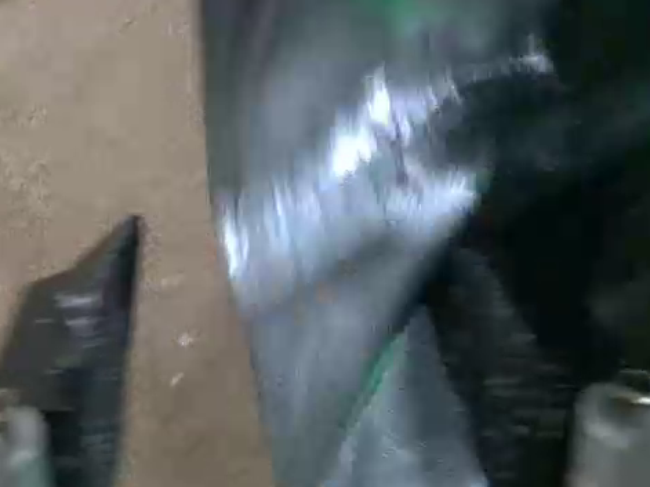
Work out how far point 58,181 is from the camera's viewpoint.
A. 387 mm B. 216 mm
A
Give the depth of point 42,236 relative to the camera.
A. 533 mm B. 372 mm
B
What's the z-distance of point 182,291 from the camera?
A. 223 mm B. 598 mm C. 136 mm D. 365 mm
D
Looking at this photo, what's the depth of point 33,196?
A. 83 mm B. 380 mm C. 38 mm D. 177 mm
B
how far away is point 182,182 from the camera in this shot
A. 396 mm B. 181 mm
A
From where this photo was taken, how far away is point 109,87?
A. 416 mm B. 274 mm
A
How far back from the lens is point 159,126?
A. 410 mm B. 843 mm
A
